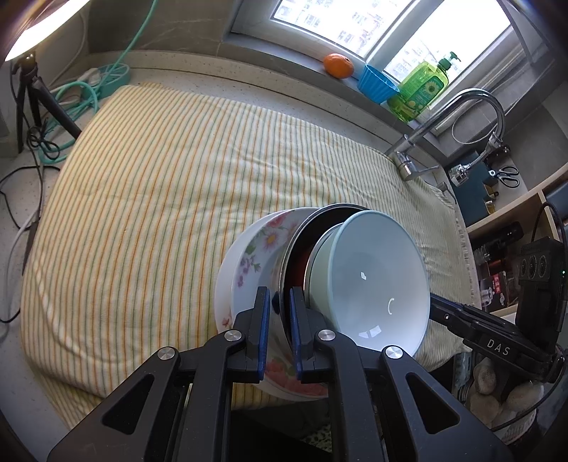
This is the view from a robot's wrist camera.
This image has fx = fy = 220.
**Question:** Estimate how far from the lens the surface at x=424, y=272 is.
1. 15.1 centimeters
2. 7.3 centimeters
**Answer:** 1. 15.1 centimeters

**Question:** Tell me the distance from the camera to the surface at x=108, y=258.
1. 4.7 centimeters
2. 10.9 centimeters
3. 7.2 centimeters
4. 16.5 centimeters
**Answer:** 4. 16.5 centimeters

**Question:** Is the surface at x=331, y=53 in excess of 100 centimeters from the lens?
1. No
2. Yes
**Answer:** 1. No

